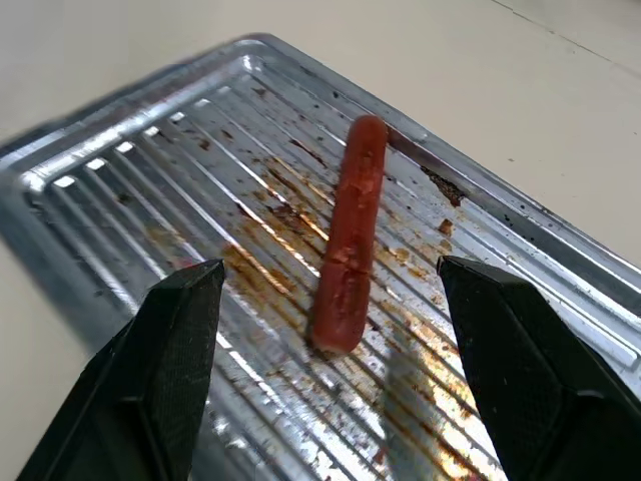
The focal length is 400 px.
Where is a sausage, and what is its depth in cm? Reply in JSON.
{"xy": [342, 300], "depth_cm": 12.3}
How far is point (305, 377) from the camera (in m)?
0.119
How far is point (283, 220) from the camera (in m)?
0.153
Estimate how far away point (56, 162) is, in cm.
16.1
